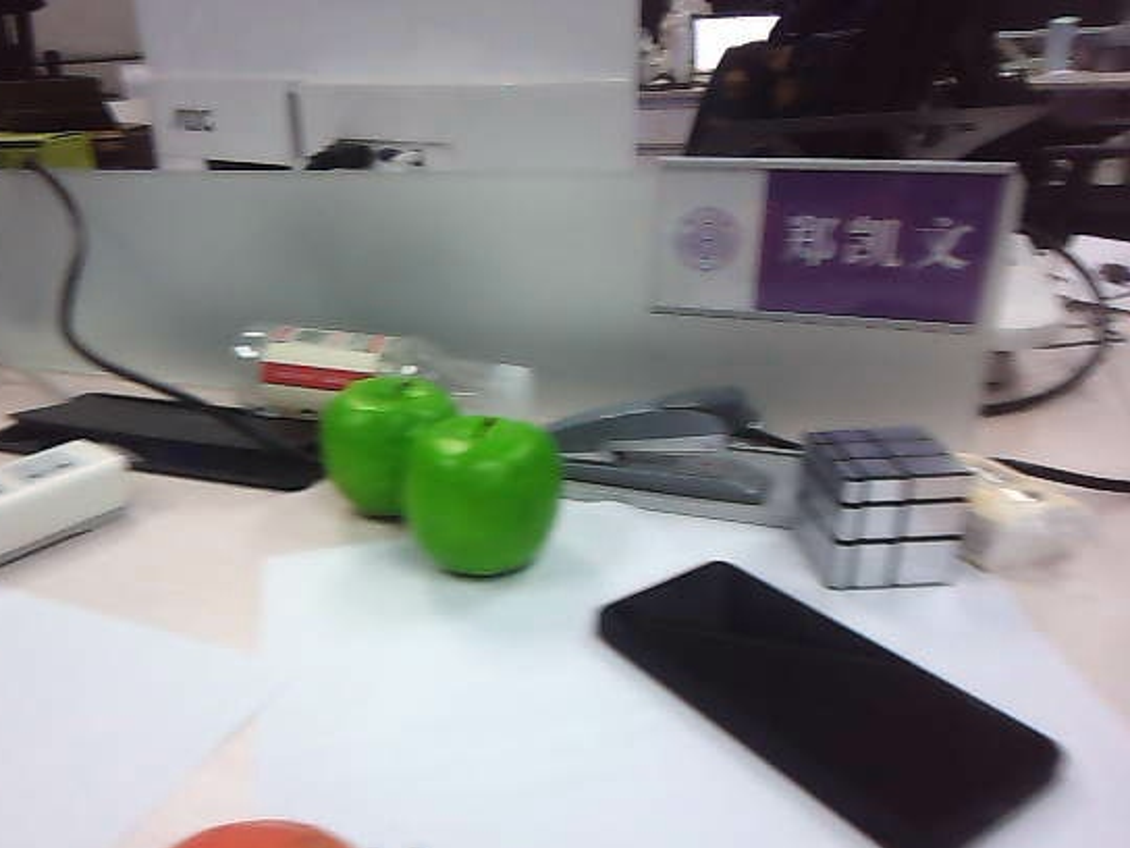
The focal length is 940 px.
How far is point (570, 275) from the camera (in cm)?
60.2
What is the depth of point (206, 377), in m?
0.762
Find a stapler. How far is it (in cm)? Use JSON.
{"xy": [665, 449], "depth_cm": 53.4}
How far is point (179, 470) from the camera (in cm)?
60.2
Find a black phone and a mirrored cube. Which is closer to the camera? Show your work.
Black phone: at (825, 705), depth ≈ 35.2 cm
Mirrored cube: at (881, 506), depth ≈ 42.5 cm
Comparison: 35.2 < 42.5
Closer: black phone
